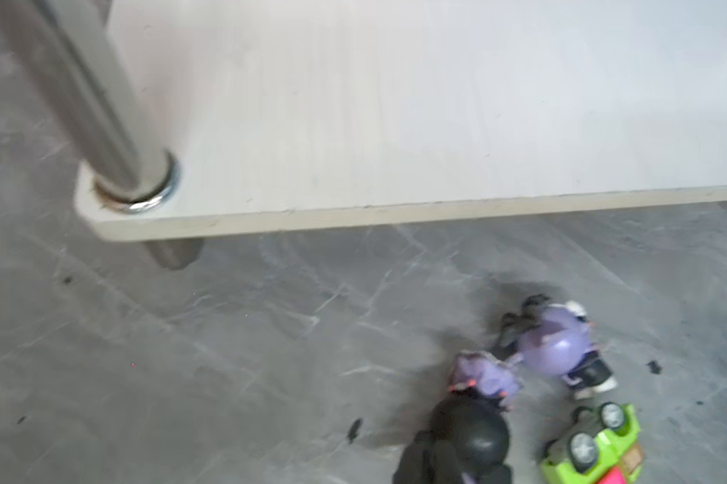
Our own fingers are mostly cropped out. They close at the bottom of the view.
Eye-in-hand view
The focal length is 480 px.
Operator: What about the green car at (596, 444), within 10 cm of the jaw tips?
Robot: No.
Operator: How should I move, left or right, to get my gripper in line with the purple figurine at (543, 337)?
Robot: Right.
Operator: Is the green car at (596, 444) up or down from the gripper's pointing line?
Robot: Down.
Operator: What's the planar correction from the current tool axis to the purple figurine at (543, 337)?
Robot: Right: 5.7 cm; down: 7.1 cm.
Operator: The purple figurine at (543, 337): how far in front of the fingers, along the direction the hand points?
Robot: 11.4 cm.
